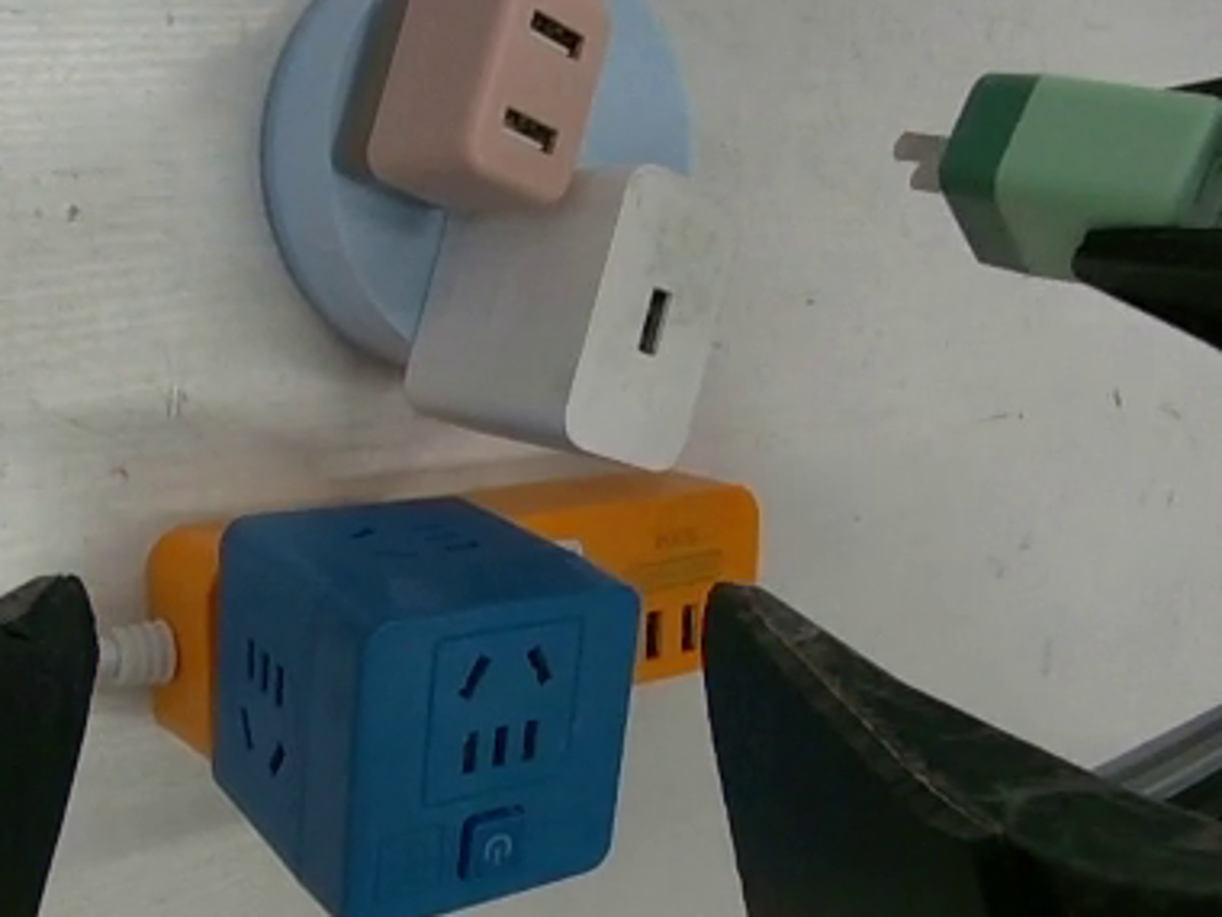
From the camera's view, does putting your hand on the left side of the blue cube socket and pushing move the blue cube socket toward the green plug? Yes
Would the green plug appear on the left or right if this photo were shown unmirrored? Right
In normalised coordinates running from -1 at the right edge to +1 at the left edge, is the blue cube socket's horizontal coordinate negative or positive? Positive
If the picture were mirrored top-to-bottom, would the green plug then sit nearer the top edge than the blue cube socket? No
